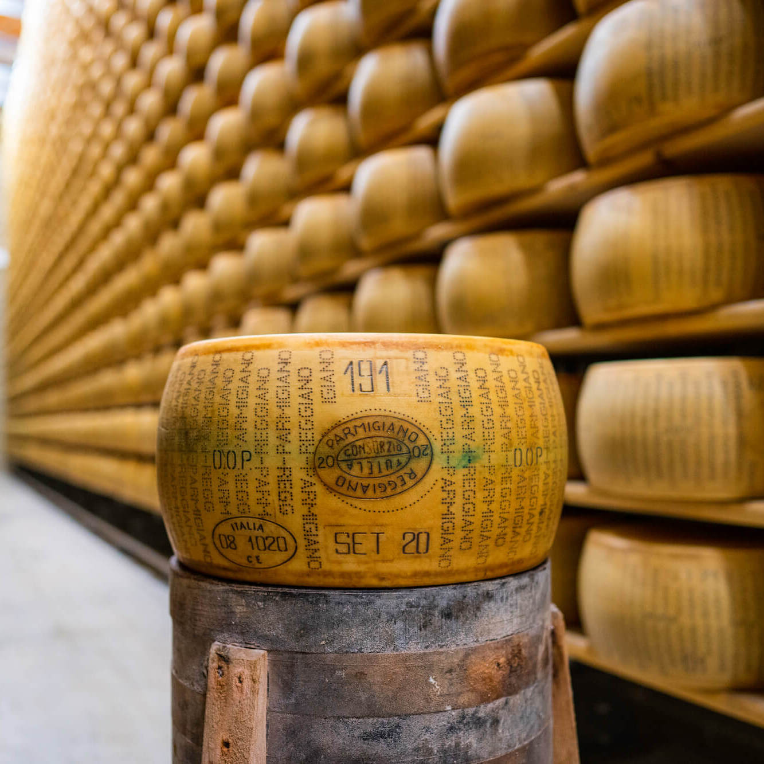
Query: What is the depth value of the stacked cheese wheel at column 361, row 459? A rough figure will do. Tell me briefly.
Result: About 1.2m from the camera.
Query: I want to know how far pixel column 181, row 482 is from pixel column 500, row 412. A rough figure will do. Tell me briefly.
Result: Around 0.3m, point to point.
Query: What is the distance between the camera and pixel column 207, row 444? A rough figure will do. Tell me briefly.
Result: 1.2m or so.
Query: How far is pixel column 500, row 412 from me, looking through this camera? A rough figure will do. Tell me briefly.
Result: Somewhere near 1.2m.
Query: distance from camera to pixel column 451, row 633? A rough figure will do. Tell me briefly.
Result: Close to 1.2m.
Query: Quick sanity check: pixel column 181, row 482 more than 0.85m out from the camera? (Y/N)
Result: Y
